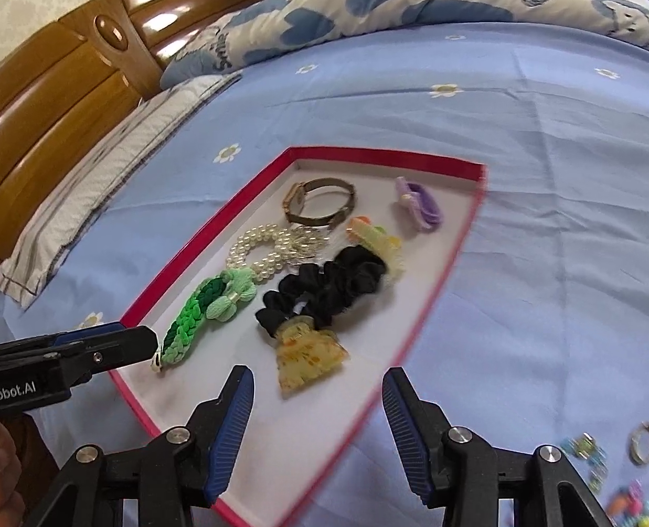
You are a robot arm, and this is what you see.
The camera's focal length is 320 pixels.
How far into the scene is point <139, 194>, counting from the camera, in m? 0.48 m.
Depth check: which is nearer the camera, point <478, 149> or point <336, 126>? Point <478, 149>.
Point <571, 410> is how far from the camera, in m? 0.12 m.
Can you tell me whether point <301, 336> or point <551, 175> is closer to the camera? Point <301, 336>.
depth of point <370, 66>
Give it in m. 0.50 m.
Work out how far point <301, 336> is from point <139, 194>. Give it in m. 0.46 m.
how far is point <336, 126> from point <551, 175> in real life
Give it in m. 0.26 m.
